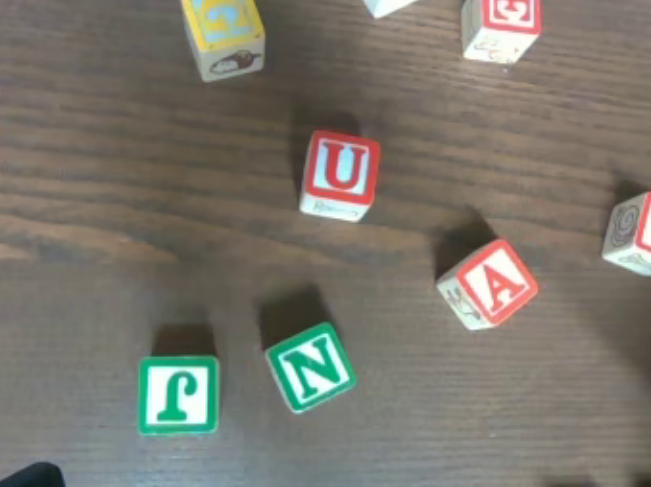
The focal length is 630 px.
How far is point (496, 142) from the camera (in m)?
0.322
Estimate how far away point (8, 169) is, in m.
0.273
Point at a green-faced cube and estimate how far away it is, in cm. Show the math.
Position in the image: (177, 376)
Edges: (139, 395), (217, 395)
Size in pixels = 217 - 139 = 78 px
True size ≈ 3.0 cm
Distance = focal length × true size / size in pixels = 630 × 3.0 / 78 = 24.2 cm
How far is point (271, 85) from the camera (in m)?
0.303
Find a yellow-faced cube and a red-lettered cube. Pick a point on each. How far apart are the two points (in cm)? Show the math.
Yellow-faced cube: at (223, 23), depth ≈ 27.0 cm
Red-lettered cube: at (488, 286), depth ≈ 27.8 cm
Offset in the image plane ≈ 16.3 cm
Depth offset = 27.8 - 27.0 = 0.8 cm
Distance = √(offset in the image plane² + depth offset²) = √(16.3² + 0.8²) = 16.3 cm
